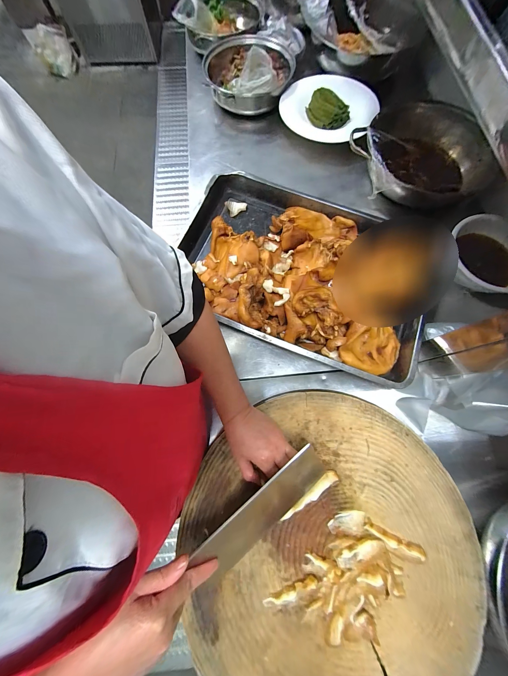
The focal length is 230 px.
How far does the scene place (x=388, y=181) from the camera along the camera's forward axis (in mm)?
571

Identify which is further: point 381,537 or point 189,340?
point 381,537

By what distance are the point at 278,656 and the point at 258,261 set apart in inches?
26.32

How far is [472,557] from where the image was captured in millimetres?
355

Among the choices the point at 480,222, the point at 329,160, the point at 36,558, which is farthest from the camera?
the point at 329,160

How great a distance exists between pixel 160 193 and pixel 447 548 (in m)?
2.314

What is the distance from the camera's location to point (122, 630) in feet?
0.715

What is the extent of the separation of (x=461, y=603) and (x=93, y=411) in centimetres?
57.3

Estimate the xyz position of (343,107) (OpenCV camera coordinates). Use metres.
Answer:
(0.256, -0.658, 0.651)

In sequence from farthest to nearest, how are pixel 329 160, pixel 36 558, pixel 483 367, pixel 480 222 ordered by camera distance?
pixel 329 160, pixel 480 222, pixel 483 367, pixel 36 558

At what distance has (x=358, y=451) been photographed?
1.308 feet

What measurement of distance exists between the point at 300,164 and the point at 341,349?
0.579 metres

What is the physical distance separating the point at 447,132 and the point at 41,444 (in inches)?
40.05

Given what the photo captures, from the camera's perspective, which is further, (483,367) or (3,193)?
(483,367)

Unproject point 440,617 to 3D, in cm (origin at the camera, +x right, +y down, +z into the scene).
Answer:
(27.5, 41.2, 33.6)

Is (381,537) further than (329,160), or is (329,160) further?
(329,160)

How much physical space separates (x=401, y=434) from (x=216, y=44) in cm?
125.8

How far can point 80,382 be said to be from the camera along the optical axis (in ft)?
0.456

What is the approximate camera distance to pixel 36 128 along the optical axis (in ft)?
0.415

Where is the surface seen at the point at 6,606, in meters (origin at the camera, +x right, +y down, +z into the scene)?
(-0.142, 0.154, 0.131)

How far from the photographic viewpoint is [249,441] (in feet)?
1.144

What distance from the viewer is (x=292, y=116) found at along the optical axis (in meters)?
0.686

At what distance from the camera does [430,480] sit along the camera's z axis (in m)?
0.383
